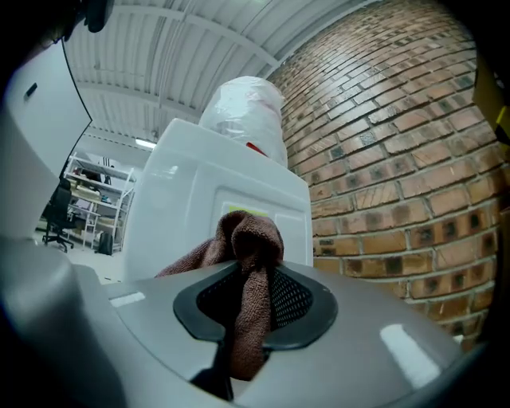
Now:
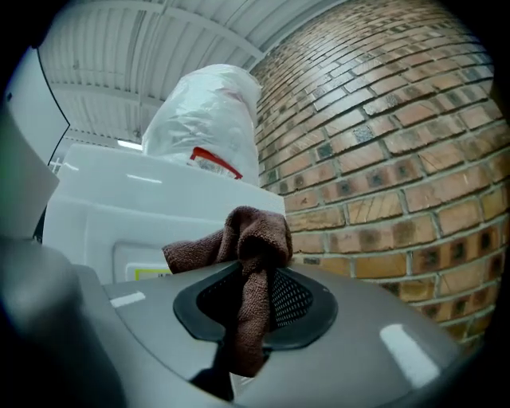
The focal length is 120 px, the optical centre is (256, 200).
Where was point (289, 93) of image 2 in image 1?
[306, 103]
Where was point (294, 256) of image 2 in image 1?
[312, 239]
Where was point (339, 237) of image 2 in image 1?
[349, 221]
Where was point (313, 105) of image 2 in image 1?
[327, 114]
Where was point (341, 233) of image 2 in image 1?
[351, 217]
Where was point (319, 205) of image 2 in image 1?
[332, 196]
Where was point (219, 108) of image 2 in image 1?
[261, 116]
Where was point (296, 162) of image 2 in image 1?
[312, 162]
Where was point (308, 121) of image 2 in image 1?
[323, 128]
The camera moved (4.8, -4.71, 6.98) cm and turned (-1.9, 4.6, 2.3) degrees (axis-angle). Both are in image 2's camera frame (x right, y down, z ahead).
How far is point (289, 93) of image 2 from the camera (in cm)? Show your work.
Same point in image 1: (306, 103)
Lens distortion: too large to triangulate
Depth by eye ≈ 43.4 cm
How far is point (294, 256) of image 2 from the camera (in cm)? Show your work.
Same point in image 1: (312, 239)
Lens distortion: small
Without the rotation = (312, 239) rotated by (1.9, -4.6, -2.3) degrees = (302, 231)
Shift in y = 231 - 256 = -25 px
Pixels from centre = 231 - 200 = 31 px
Depth = (focal length × move down - pixels from centre × move ahead) / shift = (120 × (-4.71) - 31 × 6.98) / (-25) = (-565.2 - 216.38) / (-25) = -781.58 / (-25) = 31.3 cm
